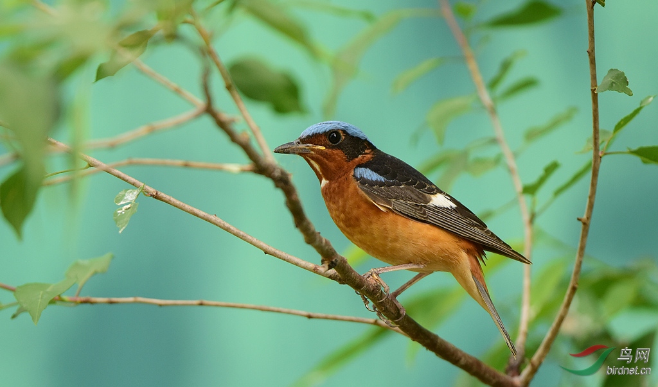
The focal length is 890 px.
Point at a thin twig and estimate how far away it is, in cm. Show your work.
Location: (233, 306)
Edge pixels: (59, 298), (401, 332)
Span in the image = √((401 − 59)² + (332 − 298)²) = 344 px
Actual span ≈ 19.3 cm
Depth = focal length × actual span / span in the image = 890 × 19.3 / 344 = 49.9 cm
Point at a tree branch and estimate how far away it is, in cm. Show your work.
Location: (200, 214)
Edge pixels: (48, 140), (334, 278)
Span in the image = √((334 − 48)² + (278 − 140)²) = 318 px
Actual span ≈ 14.9 cm
Depth = focal length × actual span / span in the image = 890 × 14.9 / 318 = 41.7 cm
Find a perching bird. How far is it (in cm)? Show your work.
Location: (399, 212)
Edge pixels: (302, 135), (515, 350)
Span in the image = √((515 − 302)² + (350 − 135)²) = 303 px
Actual span ≈ 18.0 cm
Depth = focal length × actual span / span in the image = 890 × 18.0 / 303 = 52.9 cm
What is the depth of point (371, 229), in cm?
51.6
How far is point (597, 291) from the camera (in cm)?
66.6
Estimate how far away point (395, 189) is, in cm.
53.9
